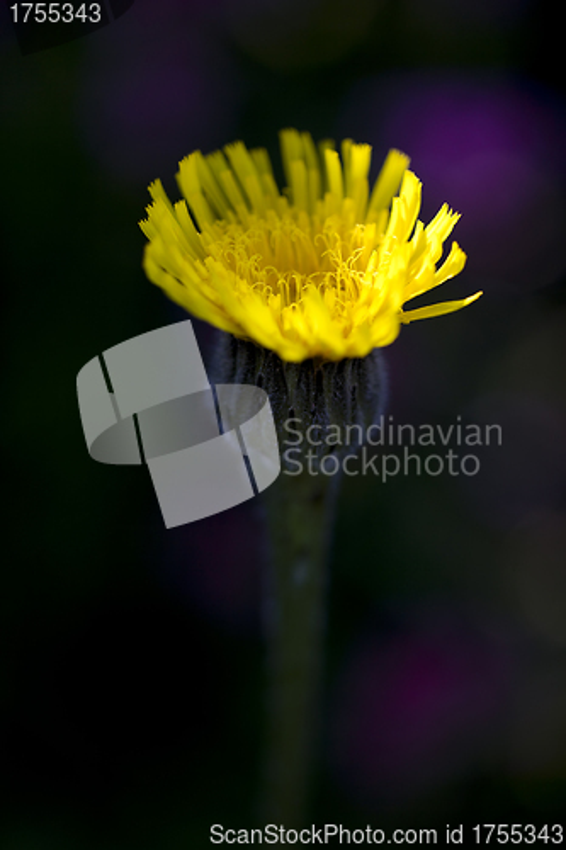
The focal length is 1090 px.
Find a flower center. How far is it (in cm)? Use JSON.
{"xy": [296, 254], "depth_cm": 9.8}
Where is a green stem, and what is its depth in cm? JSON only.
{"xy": [296, 636], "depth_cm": 10.6}
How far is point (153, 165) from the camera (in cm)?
12.8
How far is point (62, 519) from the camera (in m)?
0.122
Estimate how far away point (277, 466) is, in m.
0.097
